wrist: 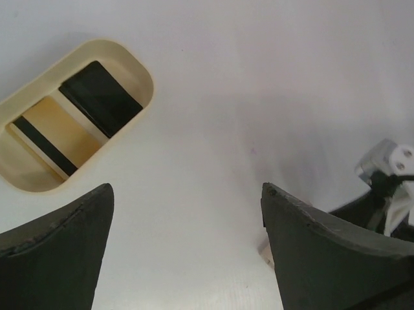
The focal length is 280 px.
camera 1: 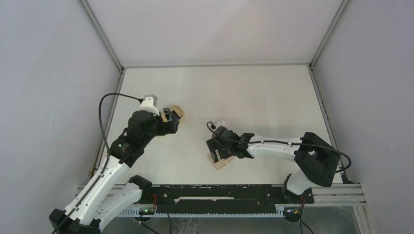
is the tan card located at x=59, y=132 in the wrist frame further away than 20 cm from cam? Yes
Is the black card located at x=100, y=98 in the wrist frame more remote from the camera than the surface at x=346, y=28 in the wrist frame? No
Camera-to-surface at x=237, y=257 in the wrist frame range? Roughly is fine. About 36 cm
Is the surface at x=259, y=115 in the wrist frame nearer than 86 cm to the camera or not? Yes
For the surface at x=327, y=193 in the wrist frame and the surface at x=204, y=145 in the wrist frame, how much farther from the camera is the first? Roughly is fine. About 6 cm
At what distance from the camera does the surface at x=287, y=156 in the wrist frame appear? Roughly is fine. About 42 cm
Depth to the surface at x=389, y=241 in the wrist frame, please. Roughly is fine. About 8 cm
